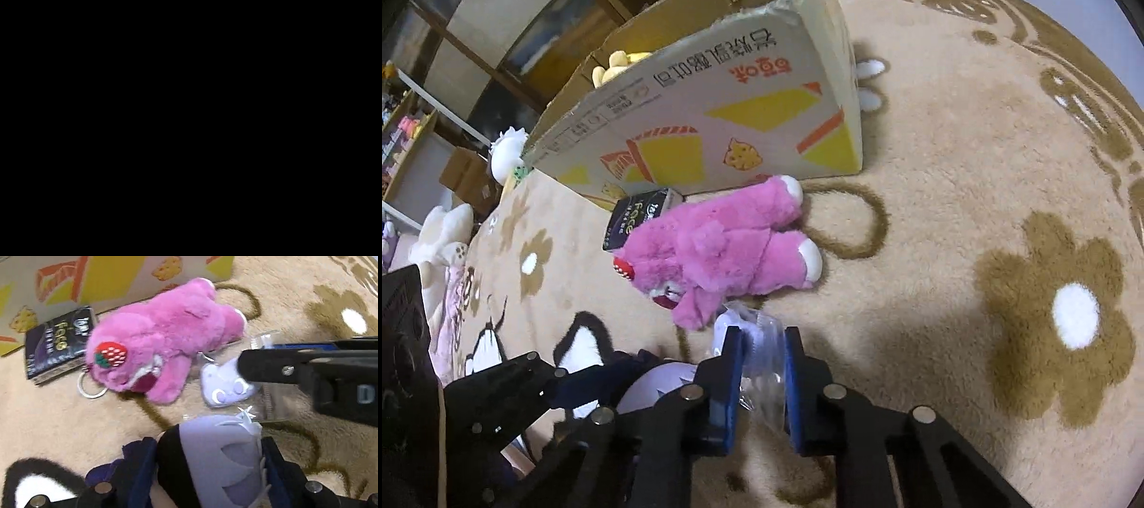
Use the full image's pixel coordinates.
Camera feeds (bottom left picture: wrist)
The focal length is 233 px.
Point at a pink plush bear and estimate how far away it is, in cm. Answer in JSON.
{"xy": [166, 340], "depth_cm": 14.1}
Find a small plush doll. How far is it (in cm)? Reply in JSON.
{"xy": [212, 476], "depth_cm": 9.2}
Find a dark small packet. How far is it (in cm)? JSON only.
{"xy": [60, 344], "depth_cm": 14.9}
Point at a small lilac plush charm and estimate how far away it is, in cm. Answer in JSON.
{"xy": [227, 388], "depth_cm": 16.2}
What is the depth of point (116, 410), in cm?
15.7
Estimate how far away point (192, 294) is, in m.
0.152
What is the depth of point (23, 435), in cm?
13.5
